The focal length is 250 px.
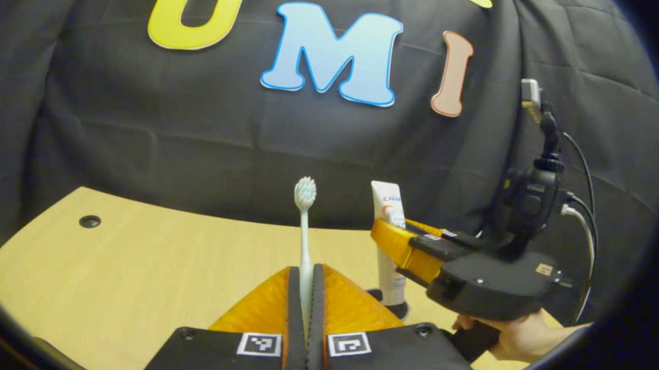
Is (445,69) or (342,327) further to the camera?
(445,69)

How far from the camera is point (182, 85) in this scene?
1.845 feet

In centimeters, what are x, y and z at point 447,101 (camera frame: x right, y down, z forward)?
(42.1, -31.4, 73.1)

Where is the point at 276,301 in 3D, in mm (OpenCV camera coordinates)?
(-22, 60, 96)

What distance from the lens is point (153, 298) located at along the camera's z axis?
0.909 feet

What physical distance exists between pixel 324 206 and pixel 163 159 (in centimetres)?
54.8

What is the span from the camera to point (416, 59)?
0.684 meters

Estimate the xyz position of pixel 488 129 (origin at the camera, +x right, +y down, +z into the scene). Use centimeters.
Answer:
(65.6, -23.0, 81.9)

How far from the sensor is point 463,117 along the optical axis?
77.3cm

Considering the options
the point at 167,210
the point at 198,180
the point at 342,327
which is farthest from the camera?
the point at 198,180

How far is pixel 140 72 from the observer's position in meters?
0.506

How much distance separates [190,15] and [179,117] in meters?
0.387

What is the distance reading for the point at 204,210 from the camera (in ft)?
2.337

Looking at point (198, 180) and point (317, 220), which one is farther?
point (317, 220)

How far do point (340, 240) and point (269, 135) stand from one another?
1.297 ft

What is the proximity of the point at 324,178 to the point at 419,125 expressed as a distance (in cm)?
37.1

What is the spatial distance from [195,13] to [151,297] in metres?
0.852

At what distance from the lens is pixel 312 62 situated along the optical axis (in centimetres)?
62.9

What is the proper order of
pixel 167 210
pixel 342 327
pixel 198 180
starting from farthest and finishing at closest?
1. pixel 198 180
2. pixel 167 210
3. pixel 342 327

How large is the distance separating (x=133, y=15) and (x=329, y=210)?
105.0 centimetres

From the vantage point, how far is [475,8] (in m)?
0.640

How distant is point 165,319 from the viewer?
9.85 inches

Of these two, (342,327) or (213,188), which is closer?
(342,327)
